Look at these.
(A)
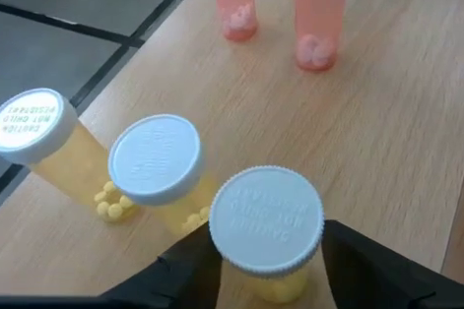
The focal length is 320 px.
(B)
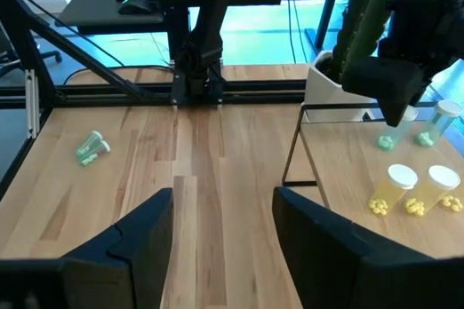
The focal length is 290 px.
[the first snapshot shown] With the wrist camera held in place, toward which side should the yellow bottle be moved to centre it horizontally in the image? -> right
